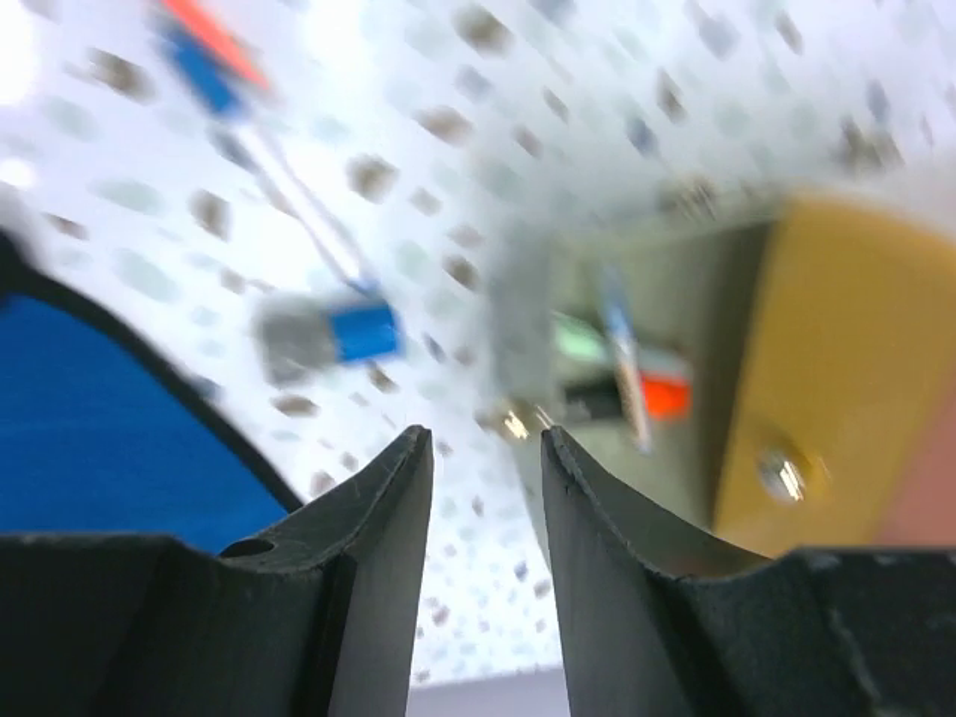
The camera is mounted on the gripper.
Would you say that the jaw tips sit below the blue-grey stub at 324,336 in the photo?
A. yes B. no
A. yes
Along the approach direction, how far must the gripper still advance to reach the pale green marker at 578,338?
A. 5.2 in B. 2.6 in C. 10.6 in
A. 5.2 in
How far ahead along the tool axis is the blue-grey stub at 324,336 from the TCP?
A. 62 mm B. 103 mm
B. 103 mm
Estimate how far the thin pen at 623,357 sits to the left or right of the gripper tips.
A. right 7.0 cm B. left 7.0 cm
A. right 7.0 cm
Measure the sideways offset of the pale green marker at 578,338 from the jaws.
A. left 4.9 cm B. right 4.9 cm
B. right 4.9 cm
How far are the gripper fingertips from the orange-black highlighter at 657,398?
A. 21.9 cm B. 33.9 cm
A. 21.9 cm
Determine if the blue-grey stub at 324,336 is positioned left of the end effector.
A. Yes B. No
A. Yes
